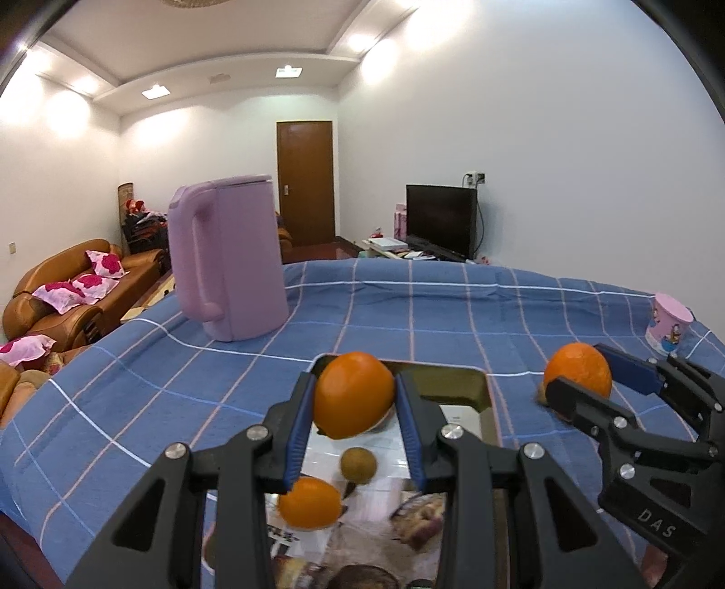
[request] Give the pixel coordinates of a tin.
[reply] (483,399)
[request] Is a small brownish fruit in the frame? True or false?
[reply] True.
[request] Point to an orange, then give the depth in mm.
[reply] (354,401), 105 millimetres
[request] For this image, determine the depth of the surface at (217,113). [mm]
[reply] 2965
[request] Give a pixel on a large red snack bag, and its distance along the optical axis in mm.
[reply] Large red snack bag not found.
